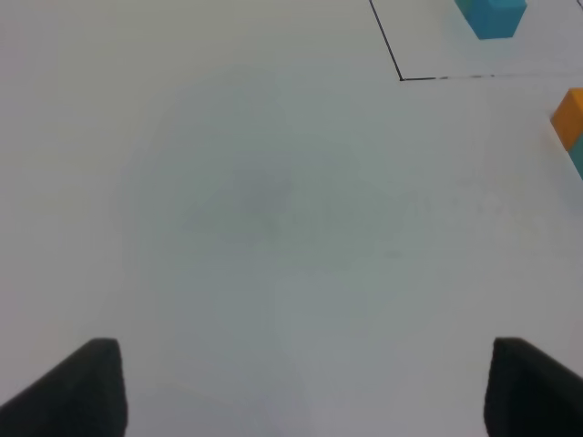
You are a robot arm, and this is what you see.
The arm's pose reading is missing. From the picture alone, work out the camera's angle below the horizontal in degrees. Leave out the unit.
50
